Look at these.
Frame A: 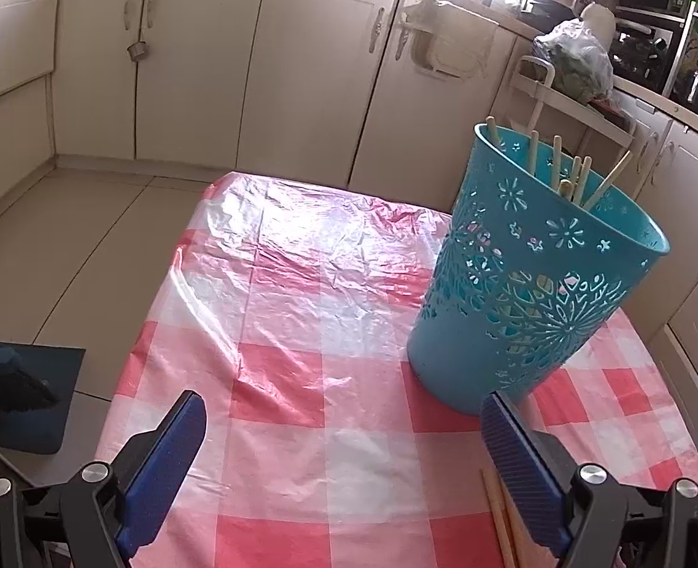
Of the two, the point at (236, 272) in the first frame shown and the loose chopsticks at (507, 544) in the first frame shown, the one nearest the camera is the loose chopsticks at (507, 544) in the first frame shown.
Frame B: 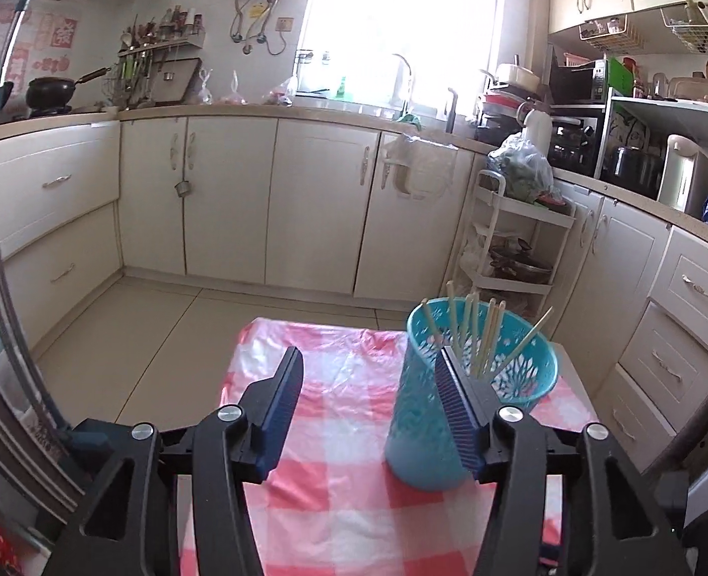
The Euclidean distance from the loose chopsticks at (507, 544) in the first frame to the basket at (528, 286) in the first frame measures 14.6 centimetres.
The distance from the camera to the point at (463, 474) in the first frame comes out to 20.0 centimetres.
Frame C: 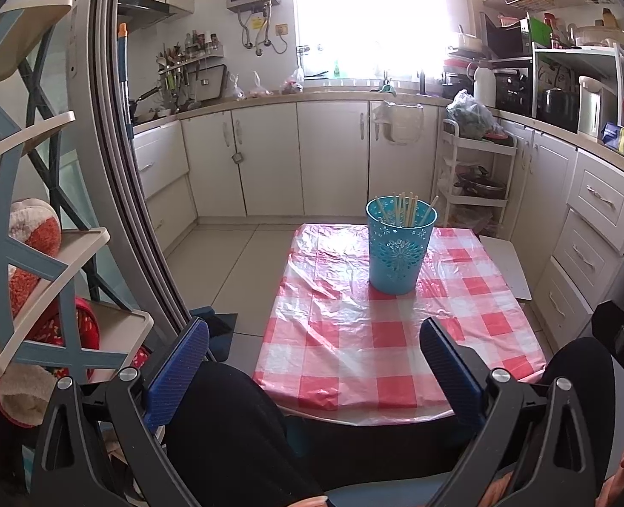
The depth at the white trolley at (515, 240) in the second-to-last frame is 108.7 centimetres.
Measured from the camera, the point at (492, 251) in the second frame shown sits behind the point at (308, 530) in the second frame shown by 84.2 centimetres.
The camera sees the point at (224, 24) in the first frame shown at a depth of 84.5 centimetres.
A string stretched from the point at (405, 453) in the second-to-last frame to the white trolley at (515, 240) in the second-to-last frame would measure 107.8 centimetres.
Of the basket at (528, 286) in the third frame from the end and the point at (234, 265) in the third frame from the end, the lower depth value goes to the basket at (528, 286) in the third frame from the end.
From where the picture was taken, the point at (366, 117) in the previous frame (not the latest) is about 97.4 centimetres away.
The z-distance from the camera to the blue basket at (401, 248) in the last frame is 42.1 centimetres.
